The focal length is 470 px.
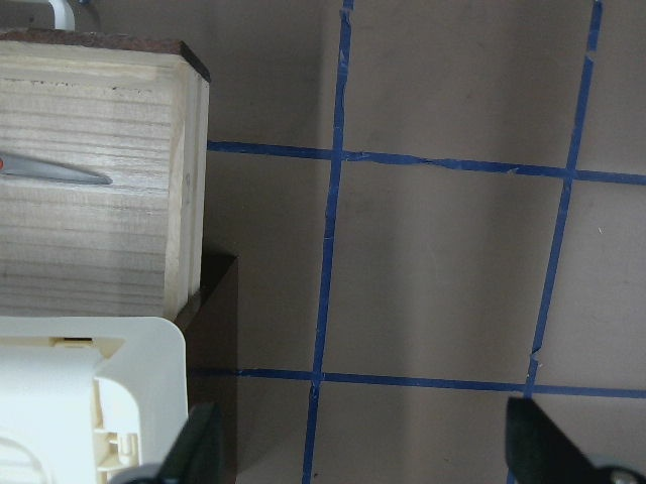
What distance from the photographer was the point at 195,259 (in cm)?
33.8

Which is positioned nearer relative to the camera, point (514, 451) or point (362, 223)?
point (514, 451)

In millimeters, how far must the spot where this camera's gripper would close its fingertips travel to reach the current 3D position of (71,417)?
132

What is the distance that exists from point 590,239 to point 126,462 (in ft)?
1.56

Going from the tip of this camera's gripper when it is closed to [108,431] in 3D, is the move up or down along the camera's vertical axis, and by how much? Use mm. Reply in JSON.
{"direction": "down", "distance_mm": 25}

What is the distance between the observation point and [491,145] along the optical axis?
46.8 centimetres

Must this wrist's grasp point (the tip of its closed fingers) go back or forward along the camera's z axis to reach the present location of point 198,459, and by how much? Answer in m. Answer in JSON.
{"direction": "back", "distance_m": 0.039}

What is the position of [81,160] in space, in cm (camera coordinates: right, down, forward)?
(-17.8, -5.9, 34.3)

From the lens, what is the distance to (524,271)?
49.7 cm

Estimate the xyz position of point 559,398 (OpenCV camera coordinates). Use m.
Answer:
(0.265, 0.178, 0.530)

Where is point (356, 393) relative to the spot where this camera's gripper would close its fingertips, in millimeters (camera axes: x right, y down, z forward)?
(23, 111, 360)

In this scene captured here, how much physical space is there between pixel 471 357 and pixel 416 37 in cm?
33.7

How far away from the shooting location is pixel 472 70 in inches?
17.82

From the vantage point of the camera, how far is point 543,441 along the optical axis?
0.393 ft

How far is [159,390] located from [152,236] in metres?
0.15

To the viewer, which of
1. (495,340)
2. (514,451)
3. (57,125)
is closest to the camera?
(514,451)

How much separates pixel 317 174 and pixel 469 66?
0.18 m

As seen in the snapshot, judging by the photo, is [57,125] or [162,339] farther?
[57,125]

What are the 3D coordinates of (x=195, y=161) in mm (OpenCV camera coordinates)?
(-88, -54, 317)

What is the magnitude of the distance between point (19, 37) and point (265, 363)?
0.36 m

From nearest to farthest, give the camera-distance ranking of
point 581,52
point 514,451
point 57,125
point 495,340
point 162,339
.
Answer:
point 514,451 < point 162,339 < point 57,125 < point 581,52 < point 495,340

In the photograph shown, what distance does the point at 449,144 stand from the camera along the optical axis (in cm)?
46.7

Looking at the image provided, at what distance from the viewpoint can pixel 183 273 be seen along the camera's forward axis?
31.2 centimetres

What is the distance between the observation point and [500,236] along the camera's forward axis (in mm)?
488

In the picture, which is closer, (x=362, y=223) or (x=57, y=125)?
(x=57, y=125)

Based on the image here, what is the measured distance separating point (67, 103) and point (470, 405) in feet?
1.61

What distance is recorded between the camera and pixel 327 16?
1.438 ft
